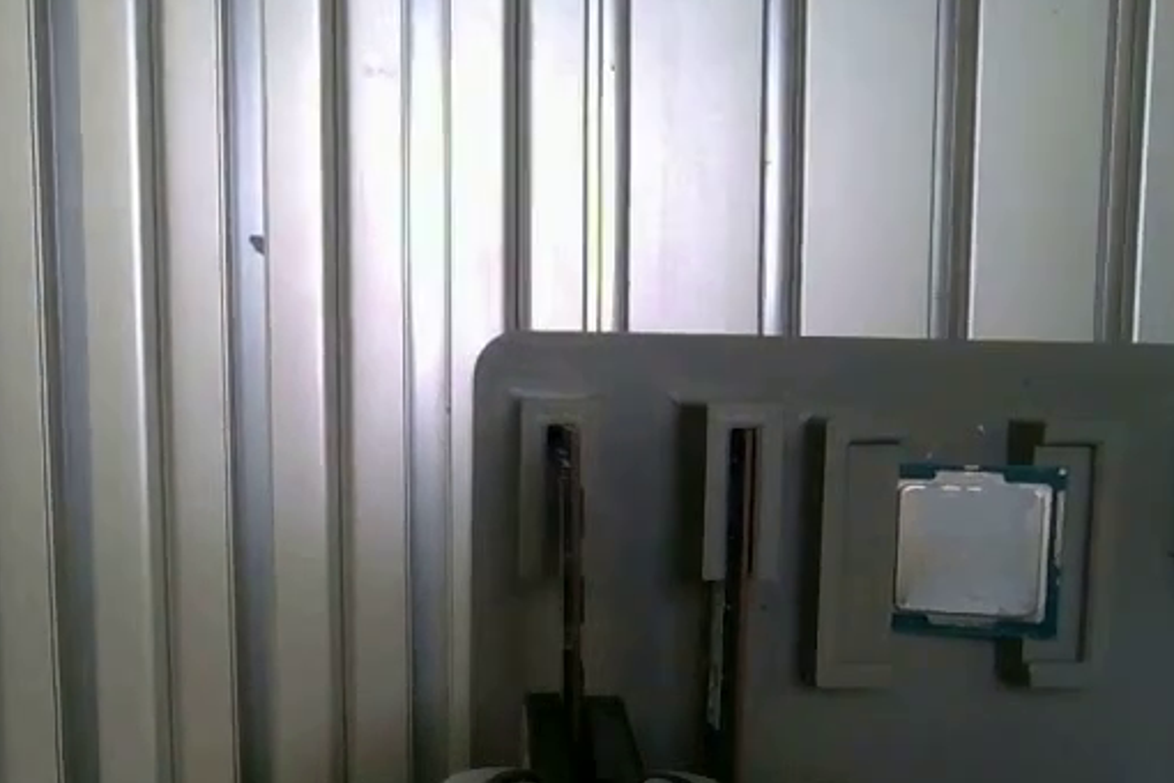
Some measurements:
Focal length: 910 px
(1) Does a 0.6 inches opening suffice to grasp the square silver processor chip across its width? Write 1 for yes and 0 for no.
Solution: 0
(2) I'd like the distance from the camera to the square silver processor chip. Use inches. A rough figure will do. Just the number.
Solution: 8
